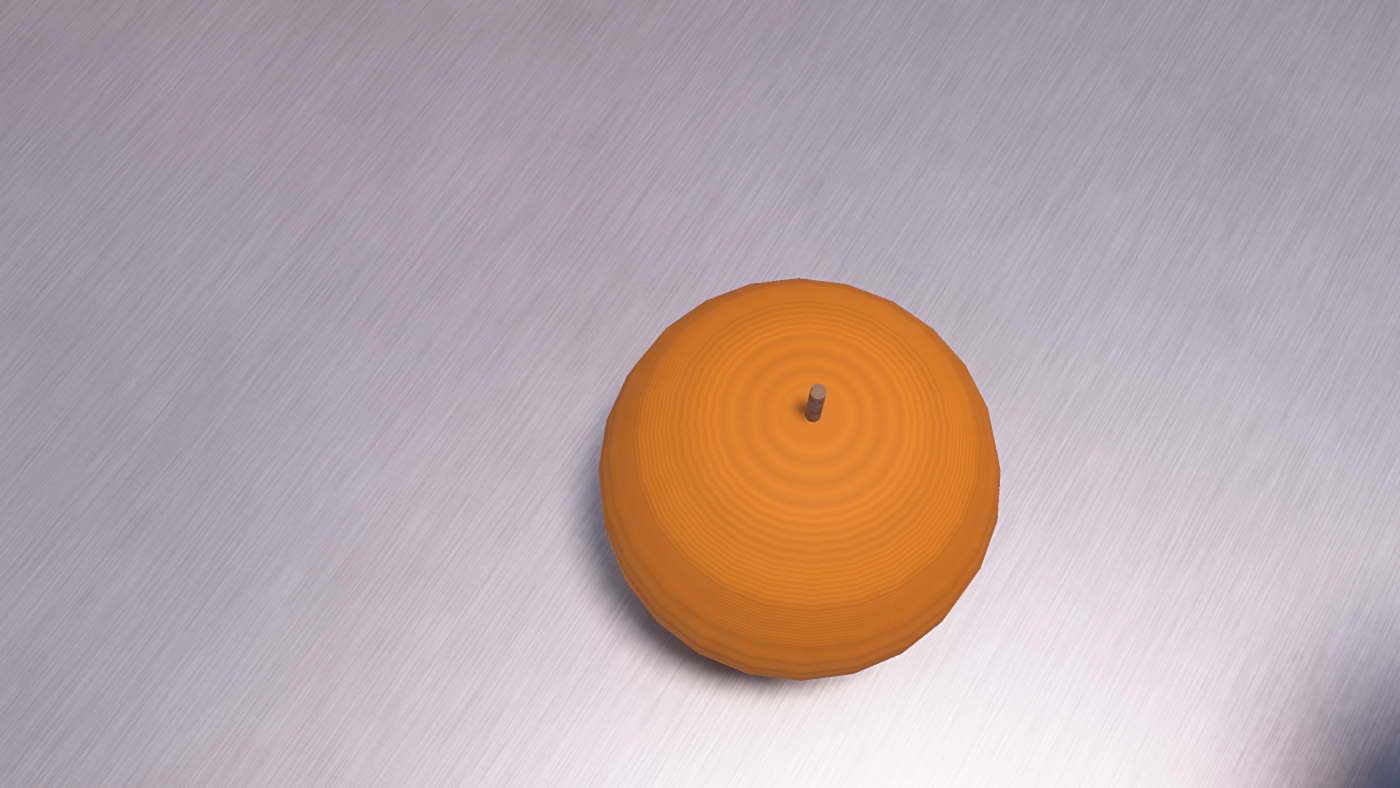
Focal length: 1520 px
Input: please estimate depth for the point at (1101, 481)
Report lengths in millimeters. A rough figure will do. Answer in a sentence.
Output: The point at (1101, 481) has a depth from the camera of 301 millimeters.
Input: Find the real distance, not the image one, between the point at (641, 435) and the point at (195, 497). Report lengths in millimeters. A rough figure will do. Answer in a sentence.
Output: A straight line from the point at (641, 435) to the point at (195, 497) would be 104 millimeters long.
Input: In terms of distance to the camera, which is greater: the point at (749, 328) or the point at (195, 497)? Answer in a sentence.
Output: Comparing the point at (195, 497) and the point at (749, 328), the more distant object is the point at (195, 497).
